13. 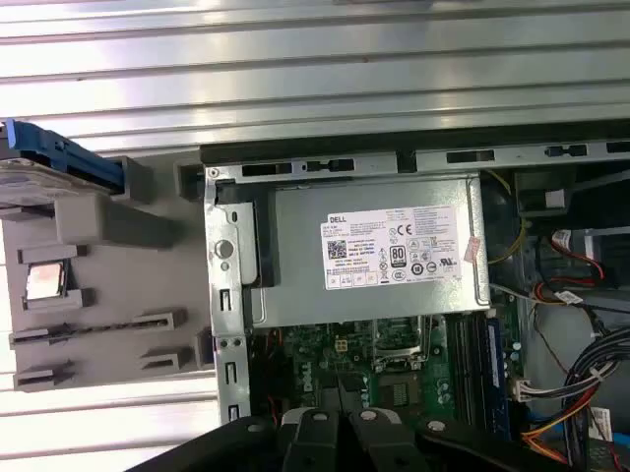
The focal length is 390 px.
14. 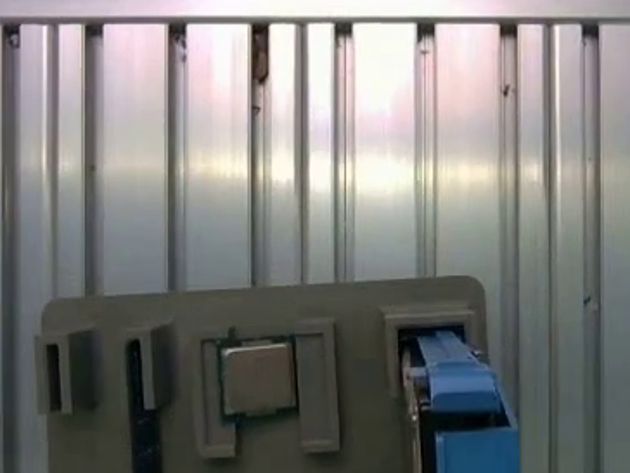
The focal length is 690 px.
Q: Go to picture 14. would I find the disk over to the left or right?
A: Right
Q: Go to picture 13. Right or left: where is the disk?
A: Left
